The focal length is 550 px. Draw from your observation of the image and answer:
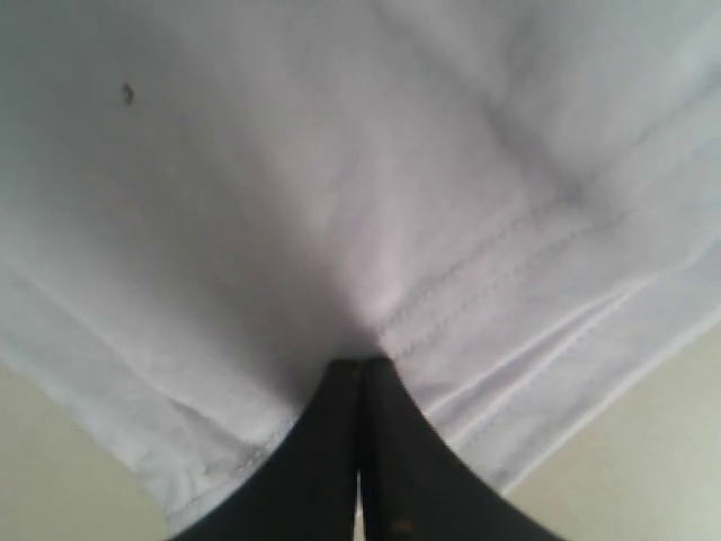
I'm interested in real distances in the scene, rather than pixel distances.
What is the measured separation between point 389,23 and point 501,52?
21 millimetres

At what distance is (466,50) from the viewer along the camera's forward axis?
0.327 feet

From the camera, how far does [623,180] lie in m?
0.103

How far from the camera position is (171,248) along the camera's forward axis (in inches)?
4.47

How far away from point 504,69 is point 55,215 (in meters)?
0.090

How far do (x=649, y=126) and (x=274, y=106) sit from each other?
0.068 metres

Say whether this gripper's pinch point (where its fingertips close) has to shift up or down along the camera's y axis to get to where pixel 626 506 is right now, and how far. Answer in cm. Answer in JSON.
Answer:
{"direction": "down", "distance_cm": 2.3}

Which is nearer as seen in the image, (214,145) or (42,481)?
(214,145)

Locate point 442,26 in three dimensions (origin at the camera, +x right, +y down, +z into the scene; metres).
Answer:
(0.015, -0.039, 0.098)

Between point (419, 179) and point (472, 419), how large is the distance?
0.174 feet

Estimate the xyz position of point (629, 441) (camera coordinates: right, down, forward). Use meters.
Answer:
(0.055, 0.039, 0.114)

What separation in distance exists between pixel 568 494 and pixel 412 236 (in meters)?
0.066

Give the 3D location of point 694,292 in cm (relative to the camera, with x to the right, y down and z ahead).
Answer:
(6.2, 0.8, 10.3)

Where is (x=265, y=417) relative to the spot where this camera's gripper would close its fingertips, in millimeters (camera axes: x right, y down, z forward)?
(-20, 6, 4)

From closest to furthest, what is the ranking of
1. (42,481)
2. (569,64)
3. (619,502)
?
(569,64) < (619,502) < (42,481)

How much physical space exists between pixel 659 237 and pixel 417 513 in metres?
0.070

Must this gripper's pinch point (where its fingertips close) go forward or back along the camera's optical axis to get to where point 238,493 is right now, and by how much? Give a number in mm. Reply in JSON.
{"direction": "back", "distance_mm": 50}

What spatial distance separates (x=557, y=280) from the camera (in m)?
0.109

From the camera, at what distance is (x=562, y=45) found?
97 millimetres

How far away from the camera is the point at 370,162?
107 mm

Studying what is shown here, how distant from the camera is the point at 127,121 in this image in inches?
4.13

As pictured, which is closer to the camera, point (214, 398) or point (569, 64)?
point (569, 64)

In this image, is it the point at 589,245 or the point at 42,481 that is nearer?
the point at 589,245

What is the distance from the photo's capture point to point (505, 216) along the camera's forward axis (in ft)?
0.360

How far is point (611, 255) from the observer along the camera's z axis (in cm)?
10.6

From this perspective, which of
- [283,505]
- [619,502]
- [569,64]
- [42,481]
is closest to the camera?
[283,505]

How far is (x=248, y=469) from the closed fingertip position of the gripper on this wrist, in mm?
33
